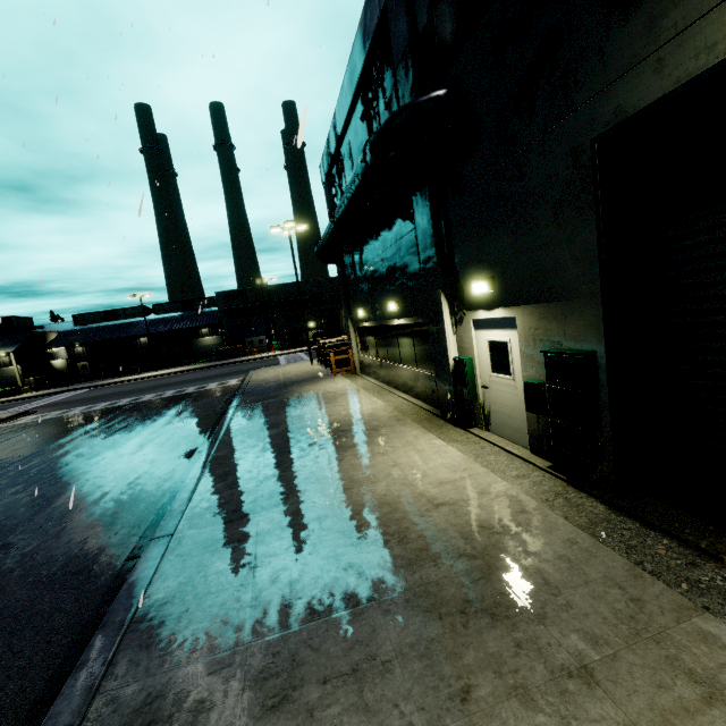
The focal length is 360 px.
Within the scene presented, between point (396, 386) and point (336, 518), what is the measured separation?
8707 millimetres

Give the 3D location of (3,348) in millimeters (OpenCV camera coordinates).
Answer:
(-45342, -1791, 45844)

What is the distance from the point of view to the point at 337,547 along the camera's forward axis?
4.59 m

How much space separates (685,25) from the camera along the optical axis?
3299 mm

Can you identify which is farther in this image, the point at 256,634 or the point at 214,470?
the point at 214,470

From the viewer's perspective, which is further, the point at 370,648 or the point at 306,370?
the point at 306,370

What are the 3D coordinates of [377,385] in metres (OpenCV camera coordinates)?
(0.61, 0.95, 15.62)

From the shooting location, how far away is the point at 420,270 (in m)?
9.74

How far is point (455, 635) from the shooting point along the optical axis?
3.12 m

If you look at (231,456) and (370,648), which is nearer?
(370,648)

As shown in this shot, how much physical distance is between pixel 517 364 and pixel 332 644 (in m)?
5.20

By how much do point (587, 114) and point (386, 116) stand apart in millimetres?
7247

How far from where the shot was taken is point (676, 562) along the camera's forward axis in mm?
3717

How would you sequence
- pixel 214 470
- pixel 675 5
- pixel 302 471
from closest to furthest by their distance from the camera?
pixel 675 5
pixel 302 471
pixel 214 470

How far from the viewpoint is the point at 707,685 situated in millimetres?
2457

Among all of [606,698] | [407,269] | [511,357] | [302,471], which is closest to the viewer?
[606,698]

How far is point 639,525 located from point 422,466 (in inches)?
124

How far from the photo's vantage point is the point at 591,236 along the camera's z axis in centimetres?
461

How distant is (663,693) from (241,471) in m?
6.99

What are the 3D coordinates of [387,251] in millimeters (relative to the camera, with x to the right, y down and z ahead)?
(807, -3696, 12008)

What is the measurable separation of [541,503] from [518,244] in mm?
3984

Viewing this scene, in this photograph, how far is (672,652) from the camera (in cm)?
270

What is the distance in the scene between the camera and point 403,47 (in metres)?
8.04
